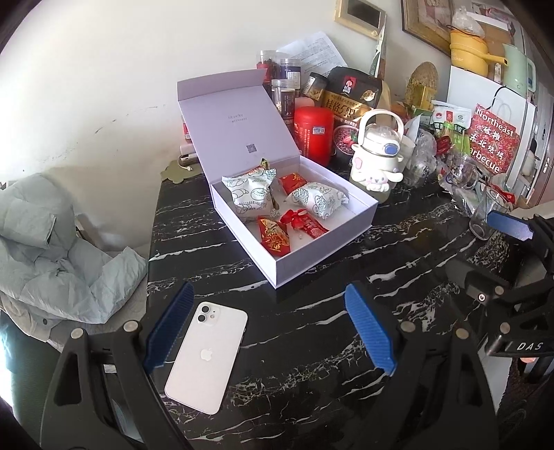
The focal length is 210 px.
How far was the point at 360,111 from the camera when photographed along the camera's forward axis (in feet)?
1.451

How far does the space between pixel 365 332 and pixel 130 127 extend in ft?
2.361

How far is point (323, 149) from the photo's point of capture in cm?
50.2

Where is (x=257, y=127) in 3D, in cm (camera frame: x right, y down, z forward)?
(-2.9, -21.2, 44.6)

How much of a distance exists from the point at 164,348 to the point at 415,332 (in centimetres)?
10.0

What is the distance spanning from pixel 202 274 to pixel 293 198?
0.215m

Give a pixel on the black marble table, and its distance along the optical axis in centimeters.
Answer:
(312, 346), 22.4 centimeters

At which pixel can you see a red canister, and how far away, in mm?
(313, 133), 470 mm

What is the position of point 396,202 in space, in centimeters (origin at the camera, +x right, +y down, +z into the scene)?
(29.2, -4.4, 43.1)

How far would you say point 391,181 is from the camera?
347 mm

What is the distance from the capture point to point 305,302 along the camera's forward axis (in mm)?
271

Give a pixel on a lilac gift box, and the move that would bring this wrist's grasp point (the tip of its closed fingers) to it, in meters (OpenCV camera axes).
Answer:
(324, 253), offset (0.083, 0.013, 0.186)

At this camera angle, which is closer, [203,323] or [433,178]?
[203,323]

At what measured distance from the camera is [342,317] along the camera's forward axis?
0.250m

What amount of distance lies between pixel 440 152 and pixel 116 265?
103.2cm

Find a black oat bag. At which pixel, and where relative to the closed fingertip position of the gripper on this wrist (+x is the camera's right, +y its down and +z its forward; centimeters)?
[353, 100], offset (20.9, -33.9, 31.3)

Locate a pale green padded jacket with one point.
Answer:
[45, 242]

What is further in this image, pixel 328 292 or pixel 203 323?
pixel 328 292

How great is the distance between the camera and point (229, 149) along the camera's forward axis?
41.4 centimetres

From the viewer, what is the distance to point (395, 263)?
0.308 metres

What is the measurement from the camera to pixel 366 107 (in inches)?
16.67

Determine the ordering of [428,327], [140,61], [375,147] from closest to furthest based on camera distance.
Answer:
1. [428,327]
2. [375,147]
3. [140,61]

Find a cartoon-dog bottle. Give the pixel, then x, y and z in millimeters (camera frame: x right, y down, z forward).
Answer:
(377, 159), at (199, -115, 348)
